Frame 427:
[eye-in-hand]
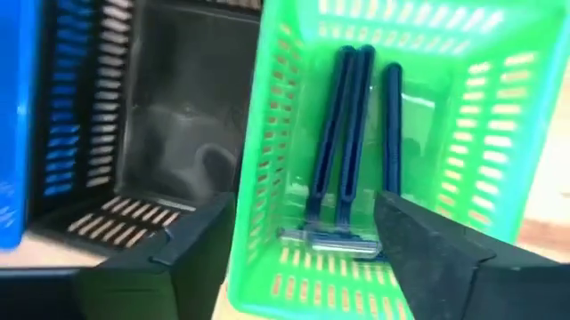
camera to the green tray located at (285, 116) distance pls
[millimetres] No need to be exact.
154 mm
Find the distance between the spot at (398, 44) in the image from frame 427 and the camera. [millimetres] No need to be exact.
152 mm
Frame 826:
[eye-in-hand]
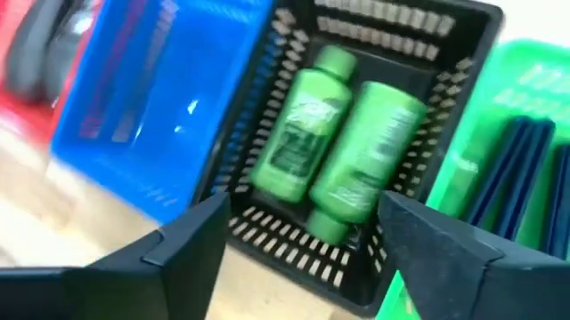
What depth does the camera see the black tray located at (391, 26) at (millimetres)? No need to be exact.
158 mm
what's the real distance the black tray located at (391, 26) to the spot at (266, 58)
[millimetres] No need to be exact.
71 mm
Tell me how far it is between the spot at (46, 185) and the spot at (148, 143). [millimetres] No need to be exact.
127 mm
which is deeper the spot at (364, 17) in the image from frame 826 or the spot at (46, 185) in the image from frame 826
the spot at (46, 185) in the image from frame 826
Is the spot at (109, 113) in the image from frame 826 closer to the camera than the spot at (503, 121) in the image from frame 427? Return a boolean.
false
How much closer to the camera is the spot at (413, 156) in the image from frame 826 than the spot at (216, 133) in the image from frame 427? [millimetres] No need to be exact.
26 mm
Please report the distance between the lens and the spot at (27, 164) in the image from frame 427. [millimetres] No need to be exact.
142 mm
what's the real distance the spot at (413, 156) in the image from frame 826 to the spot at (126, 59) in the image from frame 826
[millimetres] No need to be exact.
209 mm
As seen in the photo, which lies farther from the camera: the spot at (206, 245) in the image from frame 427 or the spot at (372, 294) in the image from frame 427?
the spot at (372, 294) in the image from frame 427
